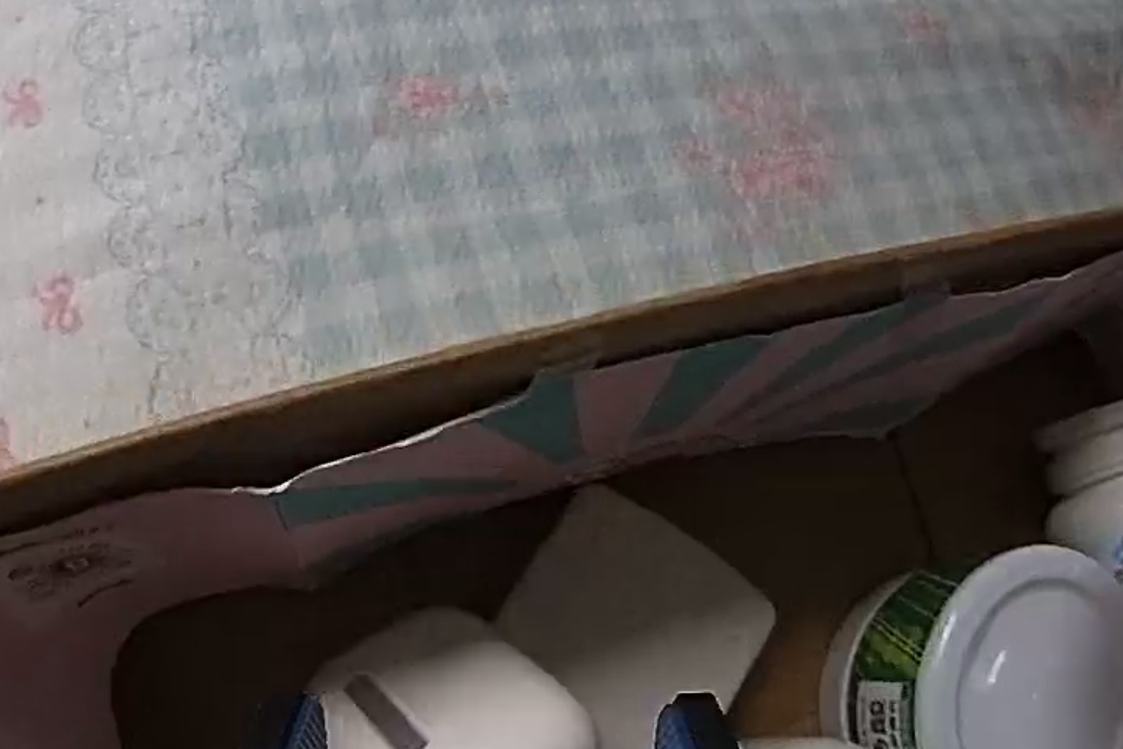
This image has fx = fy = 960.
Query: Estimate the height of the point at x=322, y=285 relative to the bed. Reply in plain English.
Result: Measured up from the bed, the point at x=322, y=285 is at 0 cm.
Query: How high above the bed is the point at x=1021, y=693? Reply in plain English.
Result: Measured up from the bed, the point at x=1021, y=693 is at 5 cm.
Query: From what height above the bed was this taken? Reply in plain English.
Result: The lens's height over the bed is 22 cm.
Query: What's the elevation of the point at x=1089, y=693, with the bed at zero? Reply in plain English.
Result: Relative to the bed, the height of the point at x=1089, y=693 is 6 cm.
